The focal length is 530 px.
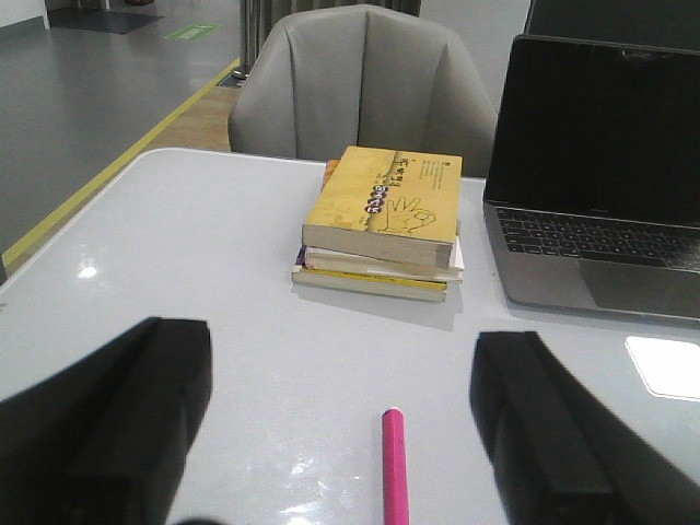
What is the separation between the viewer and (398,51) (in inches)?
39.25

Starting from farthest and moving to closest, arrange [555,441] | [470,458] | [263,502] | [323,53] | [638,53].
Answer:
[323,53], [638,53], [470,458], [263,502], [555,441]

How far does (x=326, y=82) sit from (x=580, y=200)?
522mm

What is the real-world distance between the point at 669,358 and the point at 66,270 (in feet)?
1.860

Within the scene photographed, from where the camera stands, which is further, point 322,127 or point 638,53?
point 322,127

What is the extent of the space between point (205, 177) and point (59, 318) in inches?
11.64

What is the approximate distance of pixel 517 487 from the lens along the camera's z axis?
81mm

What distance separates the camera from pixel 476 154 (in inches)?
36.59

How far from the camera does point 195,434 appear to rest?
0.326 ft

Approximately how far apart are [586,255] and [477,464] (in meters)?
0.321

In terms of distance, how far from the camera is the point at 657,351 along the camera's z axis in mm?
490

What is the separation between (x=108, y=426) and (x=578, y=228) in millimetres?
661

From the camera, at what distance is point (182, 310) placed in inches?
19.27

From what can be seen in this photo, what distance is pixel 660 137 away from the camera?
2.145 ft

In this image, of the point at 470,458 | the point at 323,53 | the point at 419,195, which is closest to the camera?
the point at 470,458

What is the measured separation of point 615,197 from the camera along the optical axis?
0.685 meters

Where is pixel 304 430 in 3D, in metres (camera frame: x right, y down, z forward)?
(-0.033, 0.138, 0.388)

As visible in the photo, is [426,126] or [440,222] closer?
[440,222]

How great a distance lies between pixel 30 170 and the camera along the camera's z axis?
232.7 centimetres

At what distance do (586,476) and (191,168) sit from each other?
2.357 ft

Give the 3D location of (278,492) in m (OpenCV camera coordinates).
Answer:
(-0.047, 0.163, 0.346)

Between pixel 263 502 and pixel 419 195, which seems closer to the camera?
pixel 263 502

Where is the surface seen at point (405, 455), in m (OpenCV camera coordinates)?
(0.037, 0.147, 0.364)
